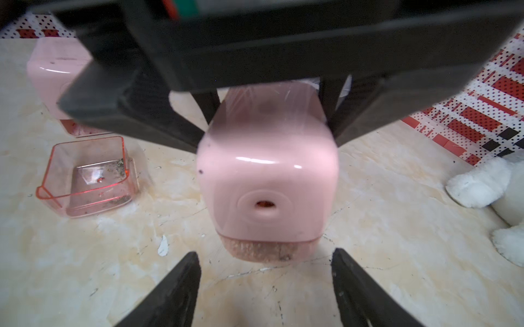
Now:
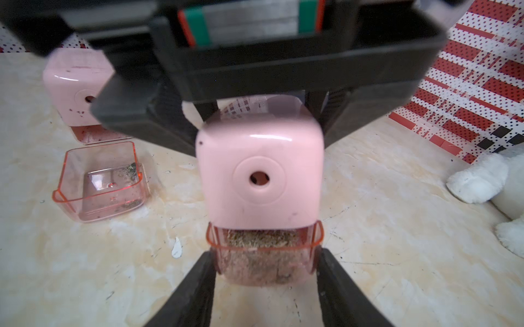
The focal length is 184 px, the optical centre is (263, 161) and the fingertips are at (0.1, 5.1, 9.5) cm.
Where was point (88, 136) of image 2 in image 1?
[78, 129]
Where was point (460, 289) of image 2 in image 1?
[450, 296]
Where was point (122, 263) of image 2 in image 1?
[107, 260]
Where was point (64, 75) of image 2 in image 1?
[48, 66]
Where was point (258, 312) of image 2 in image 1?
[242, 313]
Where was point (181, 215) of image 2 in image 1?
[169, 213]
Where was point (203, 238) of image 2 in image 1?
[190, 237]
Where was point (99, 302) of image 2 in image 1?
[82, 299]
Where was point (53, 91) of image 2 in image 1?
[38, 83]
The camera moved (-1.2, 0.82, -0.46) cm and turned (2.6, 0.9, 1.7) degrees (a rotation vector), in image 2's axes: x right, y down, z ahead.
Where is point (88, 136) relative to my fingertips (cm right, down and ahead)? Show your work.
Same point in image 1: (78, 129)
Lens distortion: small
Without the rotation = (78, 129) rotated by (-2.6, -0.9, -1.7) degrees = (73, 143)
Shift in x = 73 - 88 = -15 px
Pixels from centre = 73 - 263 = -190 px
Depth = (focal length * move right - pixels from centre * move ahead) / shift = (184 * (-1.2) - (-190) * (-0.46)) / (-15) = (-220.8 - 87.4) / (-15) = -308.2 / (-15) = 20.5 cm
Right of the camera: about -19.7 cm
Down from the camera: about -2.5 cm
Offset = (right, down, depth) - fingertips = (-19.7, -2.5, 20.5) - (0.1, 5.1, 9.5) = (-19.8, -7.6, 11.0) cm
Between the fingers? no
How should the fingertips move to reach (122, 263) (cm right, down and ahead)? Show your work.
Same point in image 1: (107, 260)
Lens distortion: small
Without the rotation = (107, 260) rotated by (-2.6, -0.9, -1.7) degrees = (101, 277)
Shift in x = 101 - 122 = -21 px
Pixels from centre = 101 - 263 = -162 px
Depth = (focal length * move right - pixels from centre * move ahead) / shift = (184 * (-1.2) - (-162) * (-0.46)) / (-21) = (-220.8 - 74.52) / (-21) = -295.32 / (-21) = 14.1 cm
Right of the camera: about -10.9 cm
Down from the camera: about 7.4 cm
Offset = (right, down, depth) - fingertips = (-10.9, 7.4, 14.1) - (0.1, 5.1, 9.5) = (-11.0, 2.3, 4.6) cm
Between the fingers? no
